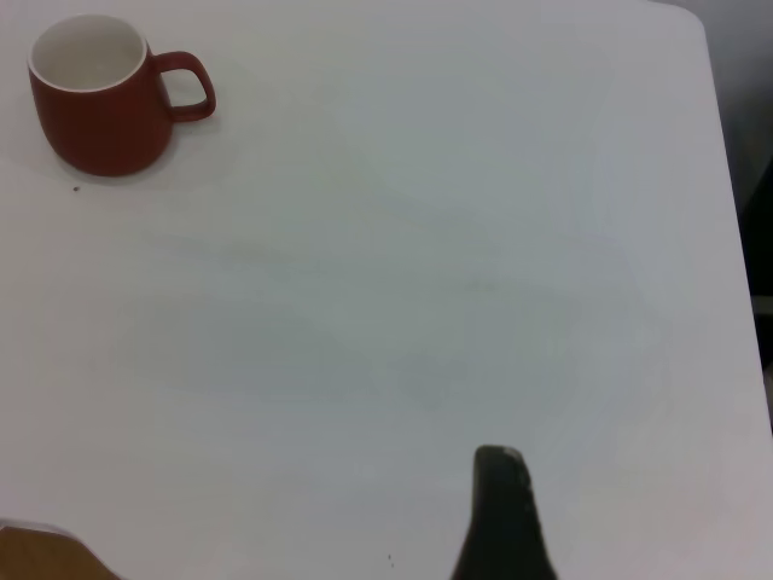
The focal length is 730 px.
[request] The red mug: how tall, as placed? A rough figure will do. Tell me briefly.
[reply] It stands 9 centimetres high.
